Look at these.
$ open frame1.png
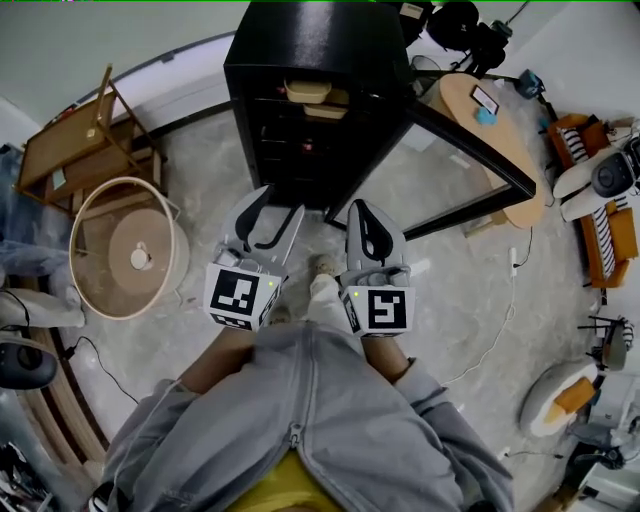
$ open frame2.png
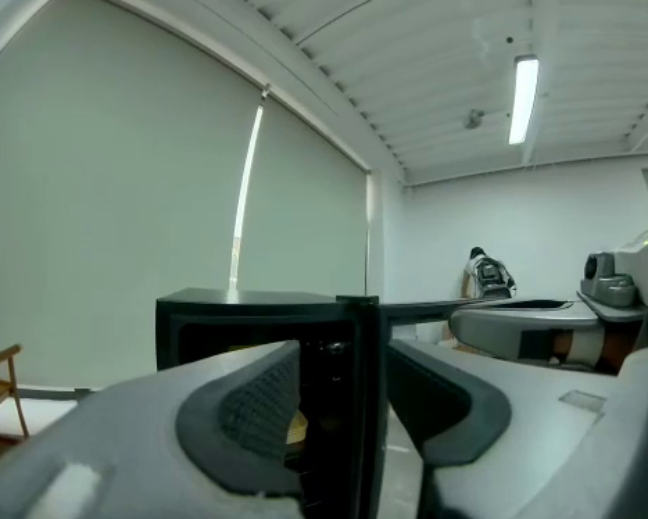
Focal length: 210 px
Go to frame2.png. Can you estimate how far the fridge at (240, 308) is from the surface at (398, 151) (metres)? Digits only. 3.11
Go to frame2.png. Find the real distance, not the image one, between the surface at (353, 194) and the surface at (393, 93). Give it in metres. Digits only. 1.20
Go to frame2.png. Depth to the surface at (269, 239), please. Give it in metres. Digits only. 1.46
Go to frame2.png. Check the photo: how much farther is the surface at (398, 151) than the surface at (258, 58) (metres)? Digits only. 1.54
